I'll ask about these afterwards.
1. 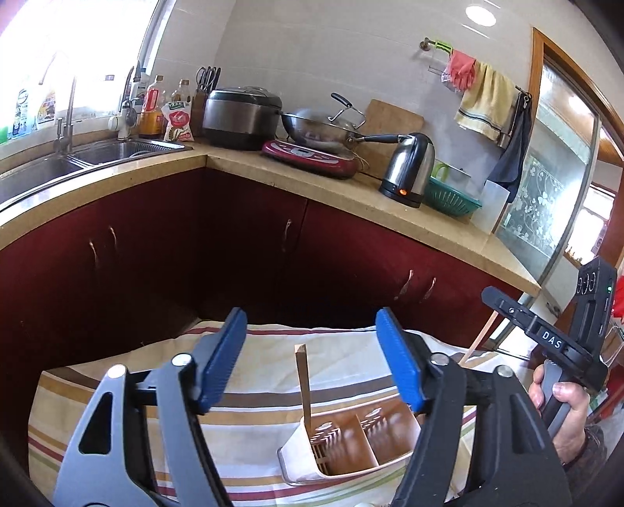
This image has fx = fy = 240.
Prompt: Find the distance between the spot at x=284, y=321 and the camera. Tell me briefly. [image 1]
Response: 81.7cm, roughly.

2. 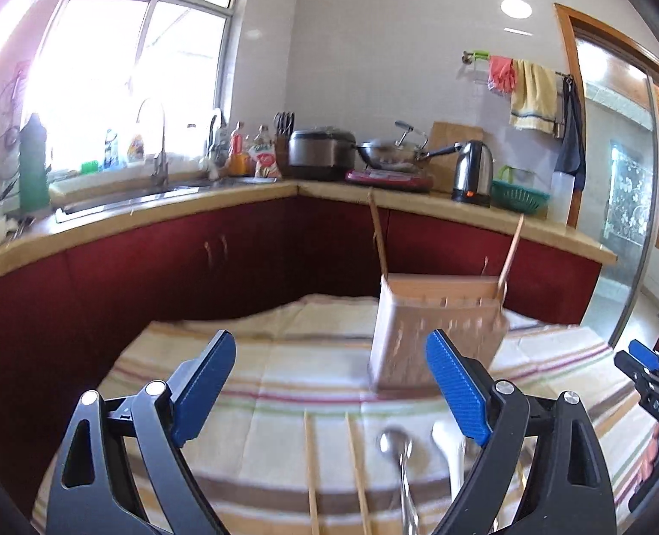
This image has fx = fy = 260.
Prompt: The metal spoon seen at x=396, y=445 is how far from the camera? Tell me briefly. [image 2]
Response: Close to 23.1cm.

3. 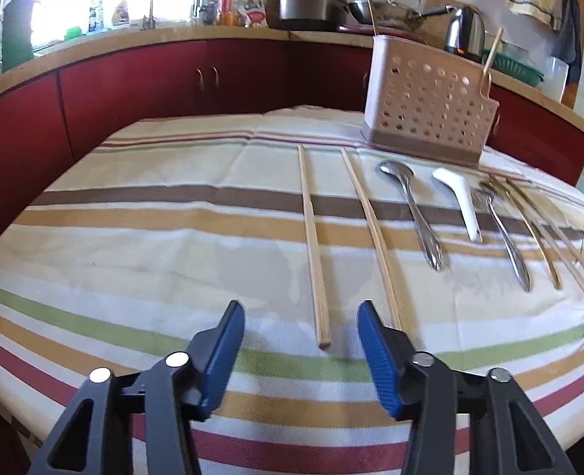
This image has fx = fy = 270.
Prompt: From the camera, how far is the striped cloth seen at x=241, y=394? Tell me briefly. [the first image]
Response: Roughly 29.1cm from the viewpoint.

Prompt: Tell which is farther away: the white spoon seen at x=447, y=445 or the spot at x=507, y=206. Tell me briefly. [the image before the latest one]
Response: The spot at x=507, y=206 is the more distant one.

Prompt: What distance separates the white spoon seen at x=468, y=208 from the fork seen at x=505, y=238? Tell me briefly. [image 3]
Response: Approximately 4.5cm.

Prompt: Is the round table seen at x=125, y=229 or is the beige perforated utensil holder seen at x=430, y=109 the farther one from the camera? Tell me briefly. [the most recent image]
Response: Probably the beige perforated utensil holder.

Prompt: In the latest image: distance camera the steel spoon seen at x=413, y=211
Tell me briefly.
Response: Somewhere near 20.4cm.

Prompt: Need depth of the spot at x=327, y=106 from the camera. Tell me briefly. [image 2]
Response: That's 134.3cm.

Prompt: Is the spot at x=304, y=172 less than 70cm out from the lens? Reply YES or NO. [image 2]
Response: NO

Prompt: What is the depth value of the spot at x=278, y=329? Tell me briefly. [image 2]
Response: I'd estimate 46.1cm.

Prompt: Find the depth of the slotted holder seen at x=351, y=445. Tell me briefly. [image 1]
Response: Its depth is about 18.1cm.

